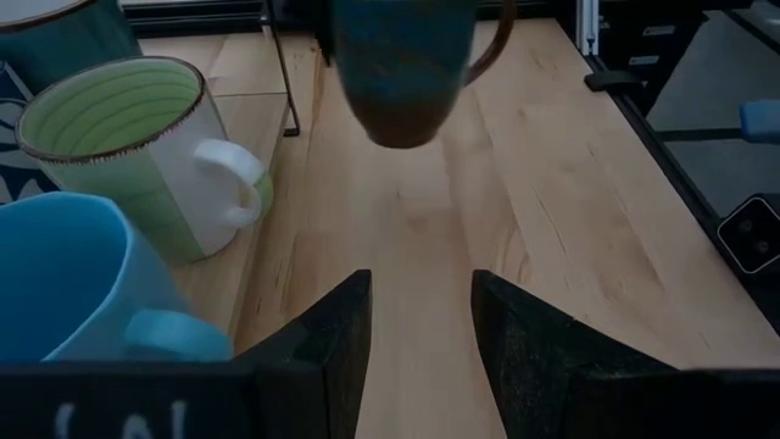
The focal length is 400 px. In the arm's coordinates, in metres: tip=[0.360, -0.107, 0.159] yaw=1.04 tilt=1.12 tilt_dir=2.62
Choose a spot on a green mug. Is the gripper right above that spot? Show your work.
Green mug: at (134, 145)
Spot straight below the gripper: below the image
Offset right in the image ≈ -0.126 m
Offset up in the image ≈ 0.084 m
Image right, in the arm's axes = (cos(yaw), sin(yaw)) = (cos(1.04), sin(1.04)) = (0.506, 0.862)
Image up, in the arm's axes = (-sin(yaw), cos(yaw)) = (-0.862, 0.506)
Move = offset right × image right + offset up × image up = -0.126 × (0.506, 0.862) + 0.084 × (-0.862, 0.506) = (-0.136, -0.066) m
New position = tip + move = (0.360, -0.107) + (-0.136, -0.066) = (0.224, -0.173) m
Length of the move = √((-0.136)² + (-0.066)²) = 0.151 m
Lined up (within 0.02 m)? 0.151 ≥ 0.02, so no
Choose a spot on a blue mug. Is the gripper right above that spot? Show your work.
Blue mug: at (67, 287)
Spot straight below the gripper: below the image
Offset right in the image ≈ -0.168 m
Offset up in the image ≈ 0.046 m
Image right, in the arm's axes = (cos(yaw), sin(yaw)) = (cos(1.04), sin(1.04)) = (0.506, 0.862)
Image up, in the arm's axes = (-sin(yaw), cos(yaw)) = (-0.862, 0.506)
Move = offset right × image right + offset up × image up = -0.168 × (0.506, 0.862) + 0.046 × (-0.862, 0.506) = (-0.125, -0.122) m
New position = tip + move = (0.360, -0.107) + (-0.125, -0.122) = (0.235, -0.229) m
Length of the move = √((-0.125)² + (-0.122)²) = 0.175 m
Lined up (within 0.02 m)? 0.175 ≥ 0.02, so no
